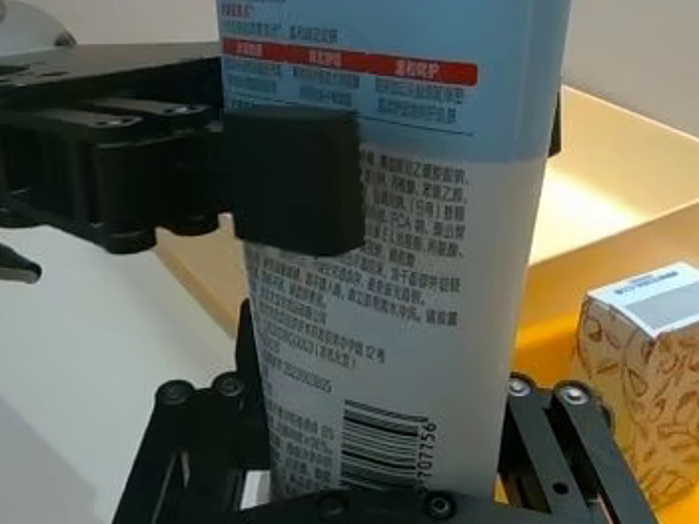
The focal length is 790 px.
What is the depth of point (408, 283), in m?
0.12
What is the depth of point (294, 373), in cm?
13.2
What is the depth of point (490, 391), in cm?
12.4
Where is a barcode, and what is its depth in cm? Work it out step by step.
Position in the image: (386, 447)
Edge pixels: (342, 442), (431, 452)
Span in the image = √((431 − 342)² + (452 − 442)²) = 90 px
Actual span ≈ 1.5 cm
Distance from the camera = focal length × actual span ÷ span in the image = 790 × 1.5 ÷ 90 = 13.2 cm
